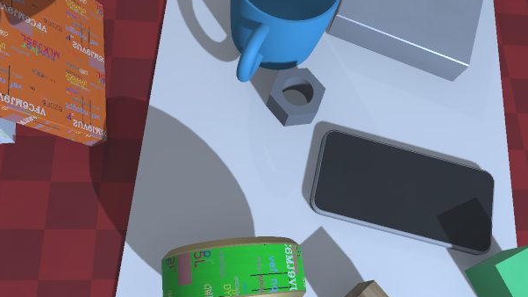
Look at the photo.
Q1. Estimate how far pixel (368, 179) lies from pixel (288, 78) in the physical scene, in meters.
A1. Approx. 0.10 m

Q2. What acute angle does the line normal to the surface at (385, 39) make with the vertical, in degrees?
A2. Approx. 89 degrees

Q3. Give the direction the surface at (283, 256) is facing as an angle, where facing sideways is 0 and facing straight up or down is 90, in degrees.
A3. Approx. 53 degrees

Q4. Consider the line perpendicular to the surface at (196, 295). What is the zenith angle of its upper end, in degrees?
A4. Approx. 33 degrees

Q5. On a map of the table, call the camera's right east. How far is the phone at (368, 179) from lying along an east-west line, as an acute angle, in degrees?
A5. Approx. 13 degrees

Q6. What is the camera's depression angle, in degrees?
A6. Approx. 68 degrees

